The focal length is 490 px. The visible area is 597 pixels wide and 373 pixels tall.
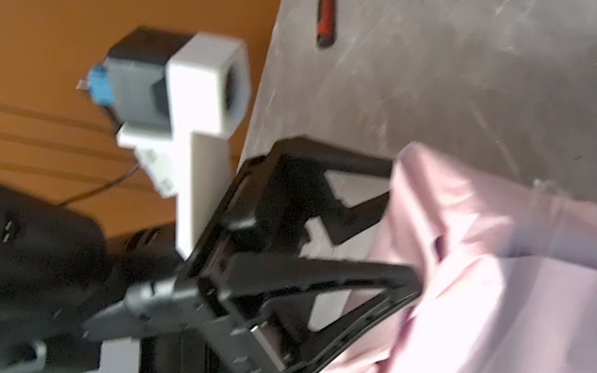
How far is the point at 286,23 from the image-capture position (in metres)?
0.700

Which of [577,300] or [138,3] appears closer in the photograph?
[577,300]

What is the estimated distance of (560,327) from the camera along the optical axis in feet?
0.588

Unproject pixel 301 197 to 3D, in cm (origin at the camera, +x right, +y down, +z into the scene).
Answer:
(0.4, 0.6, 28.4)

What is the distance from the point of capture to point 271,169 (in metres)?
0.263

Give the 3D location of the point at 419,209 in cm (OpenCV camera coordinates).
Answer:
(5.1, 0.9, 19.8)

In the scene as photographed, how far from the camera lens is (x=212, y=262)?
22.9 cm

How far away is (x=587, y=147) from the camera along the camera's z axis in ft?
0.884

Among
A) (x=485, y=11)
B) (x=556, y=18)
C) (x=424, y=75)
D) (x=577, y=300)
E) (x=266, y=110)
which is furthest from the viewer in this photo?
(x=266, y=110)

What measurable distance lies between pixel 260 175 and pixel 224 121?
0.187 feet

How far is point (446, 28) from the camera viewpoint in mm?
403

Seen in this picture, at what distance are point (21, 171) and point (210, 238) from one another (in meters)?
0.608

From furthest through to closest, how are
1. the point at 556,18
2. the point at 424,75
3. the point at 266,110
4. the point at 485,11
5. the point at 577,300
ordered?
the point at 266,110 → the point at 424,75 → the point at 485,11 → the point at 556,18 → the point at 577,300

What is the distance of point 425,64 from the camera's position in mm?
420

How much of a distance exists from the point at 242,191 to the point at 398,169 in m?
0.083

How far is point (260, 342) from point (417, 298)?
6.8cm

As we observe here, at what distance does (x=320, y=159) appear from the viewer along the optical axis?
26.6 cm

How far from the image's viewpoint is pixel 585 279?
0.173m

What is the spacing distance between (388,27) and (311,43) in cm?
16.0

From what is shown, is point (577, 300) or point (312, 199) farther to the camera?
point (312, 199)

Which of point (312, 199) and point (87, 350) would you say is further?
point (87, 350)

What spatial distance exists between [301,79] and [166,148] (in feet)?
1.423

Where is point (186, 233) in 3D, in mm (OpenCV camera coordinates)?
(-47, 20, 232)
